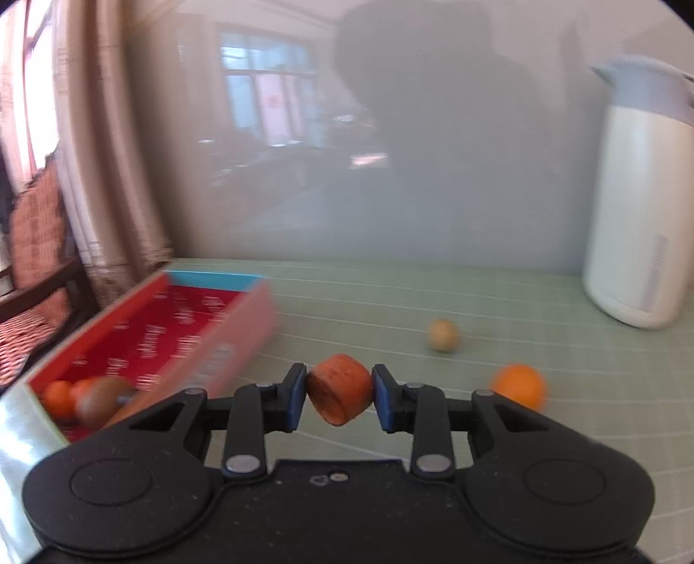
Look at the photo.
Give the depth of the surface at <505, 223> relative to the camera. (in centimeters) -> 36.4
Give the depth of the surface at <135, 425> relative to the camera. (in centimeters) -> 6.7
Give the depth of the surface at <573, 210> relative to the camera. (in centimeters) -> 31.3
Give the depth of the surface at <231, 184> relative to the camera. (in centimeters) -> 51.4
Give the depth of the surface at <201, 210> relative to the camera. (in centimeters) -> 57.2
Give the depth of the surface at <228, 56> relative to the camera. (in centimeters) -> 39.1
